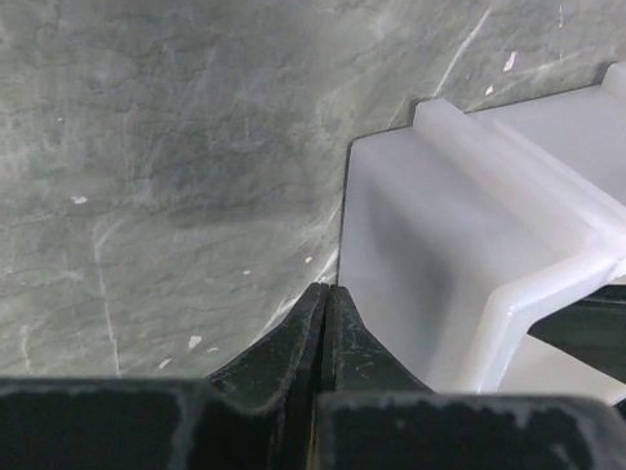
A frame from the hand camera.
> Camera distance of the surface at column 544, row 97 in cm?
18.0 cm
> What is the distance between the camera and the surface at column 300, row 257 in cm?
17.8 cm
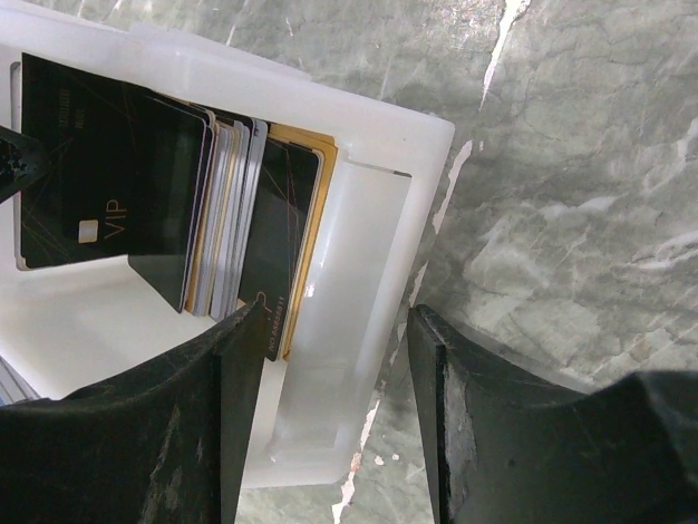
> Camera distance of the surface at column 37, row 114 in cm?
16.2 cm
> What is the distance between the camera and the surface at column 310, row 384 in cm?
12.6 cm
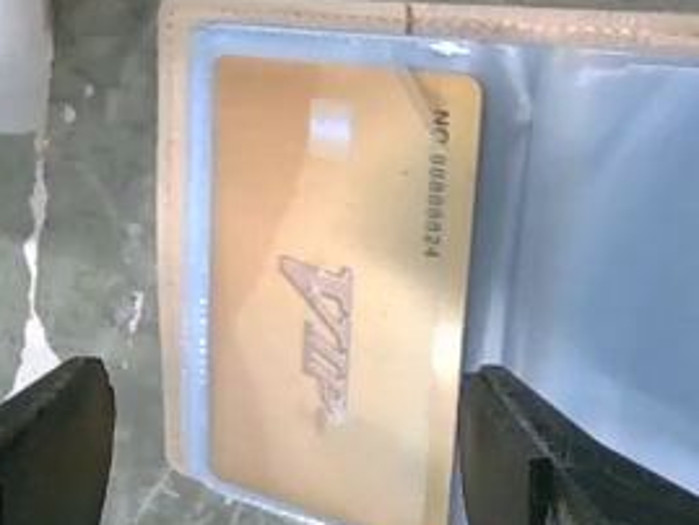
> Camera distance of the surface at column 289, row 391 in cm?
19.8 cm
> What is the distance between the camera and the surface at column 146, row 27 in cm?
21.3 cm
